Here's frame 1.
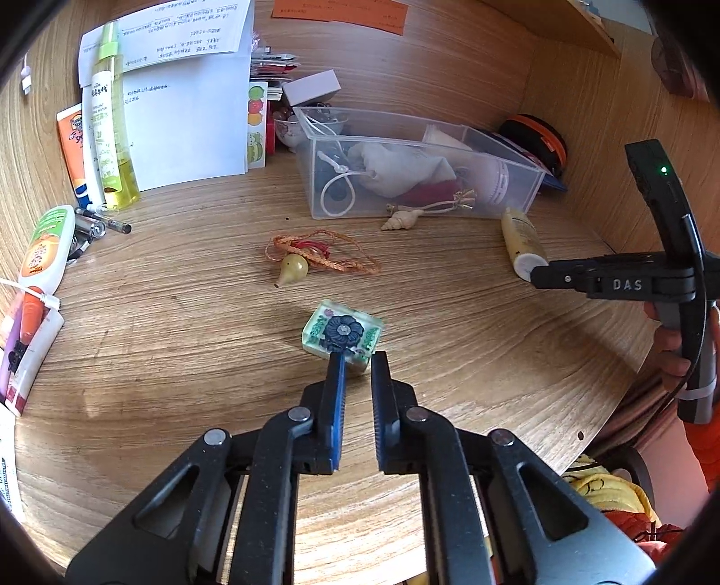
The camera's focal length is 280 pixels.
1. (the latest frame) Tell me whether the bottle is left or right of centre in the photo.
Right.
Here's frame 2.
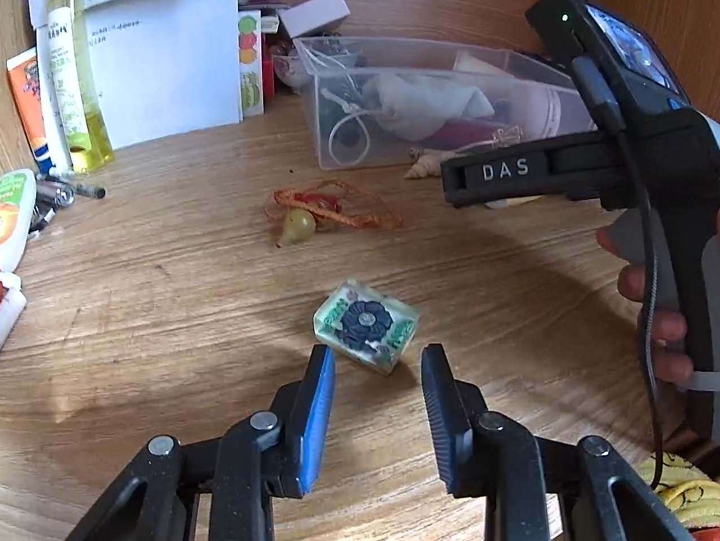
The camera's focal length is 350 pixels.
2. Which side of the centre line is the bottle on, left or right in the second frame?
Left.
